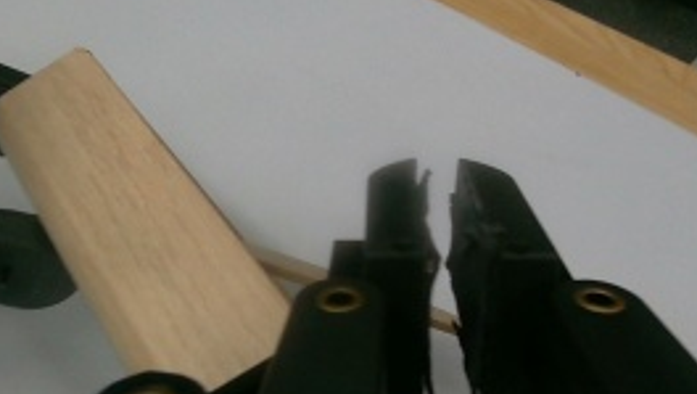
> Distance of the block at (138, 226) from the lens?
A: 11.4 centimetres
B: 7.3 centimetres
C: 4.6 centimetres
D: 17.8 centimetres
A: 11.4 centimetres
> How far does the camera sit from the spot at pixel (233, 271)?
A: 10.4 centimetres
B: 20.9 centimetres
A: 10.4 centimetres
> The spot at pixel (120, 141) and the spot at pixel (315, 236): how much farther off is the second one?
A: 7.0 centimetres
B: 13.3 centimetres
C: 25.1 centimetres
B: 13.3 centimetres
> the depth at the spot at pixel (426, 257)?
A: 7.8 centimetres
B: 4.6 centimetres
A: 7.8 centimetres
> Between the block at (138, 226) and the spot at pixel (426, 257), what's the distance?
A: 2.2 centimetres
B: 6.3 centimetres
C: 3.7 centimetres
B: 6.3 centimetres
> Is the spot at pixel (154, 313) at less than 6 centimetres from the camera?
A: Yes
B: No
B: No
